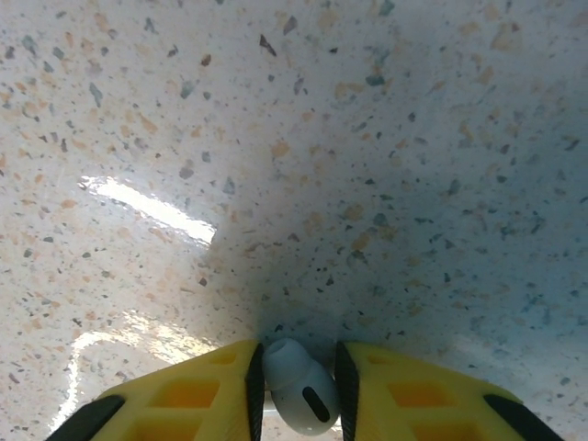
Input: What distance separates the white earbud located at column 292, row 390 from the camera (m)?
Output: Close to 0.081 metres.
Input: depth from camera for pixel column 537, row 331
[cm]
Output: Maybe 8.2 centimetres.
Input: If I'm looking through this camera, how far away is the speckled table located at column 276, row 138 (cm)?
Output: 7.2 centimetres or so.
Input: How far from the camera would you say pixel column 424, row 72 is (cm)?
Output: Pixel column 424, row 72 sits about 6.5 centimetres away.
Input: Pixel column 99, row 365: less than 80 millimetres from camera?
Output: No
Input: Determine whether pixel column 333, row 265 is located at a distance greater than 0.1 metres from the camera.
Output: No
